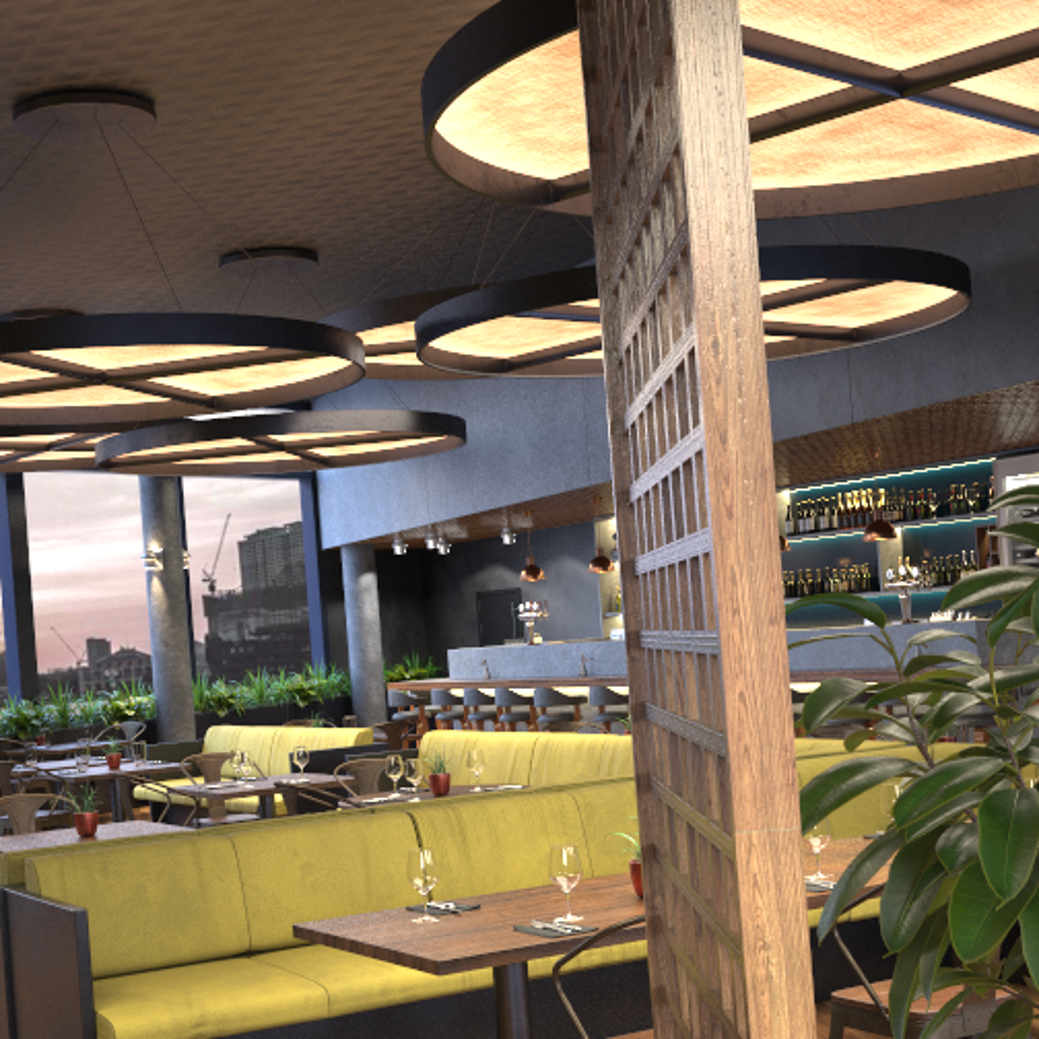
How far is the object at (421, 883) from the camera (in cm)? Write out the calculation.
Endpoints: (423, 846), (423, 922)
True size ≈ 22.0 cm
Size in pixels = 922 - 846 = 76 px
Focal length ≈ 1830 px
Distance from the camera = focal length × true size / size in pixels = 1830 × 22.0 / 76 = 529.7 cm
